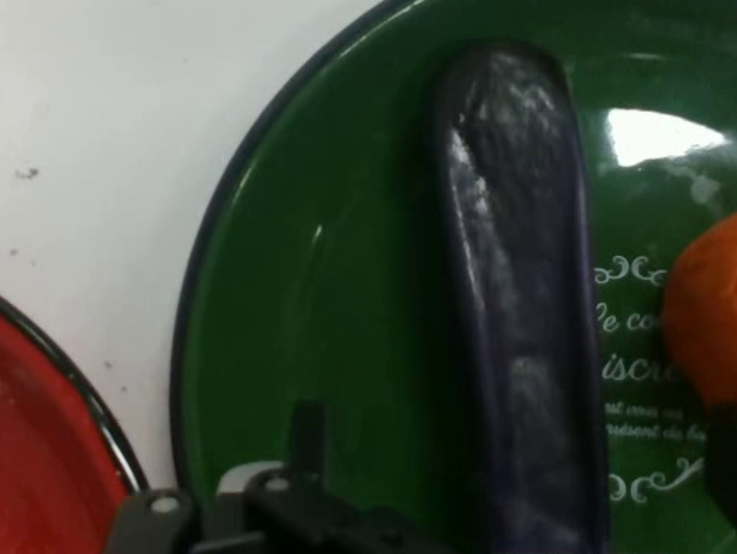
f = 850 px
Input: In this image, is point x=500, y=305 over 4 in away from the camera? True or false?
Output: True.
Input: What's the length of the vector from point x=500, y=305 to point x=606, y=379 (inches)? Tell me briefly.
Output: I'd say 1.6 in.
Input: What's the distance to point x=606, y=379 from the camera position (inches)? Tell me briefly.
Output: Around 9.0 in.
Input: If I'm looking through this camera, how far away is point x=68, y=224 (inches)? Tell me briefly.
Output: Close to 9.6 in.
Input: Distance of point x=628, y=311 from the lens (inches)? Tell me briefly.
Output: Roughly 9.1 in.
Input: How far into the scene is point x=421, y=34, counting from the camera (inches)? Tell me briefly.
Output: Depth: 8.8 in.
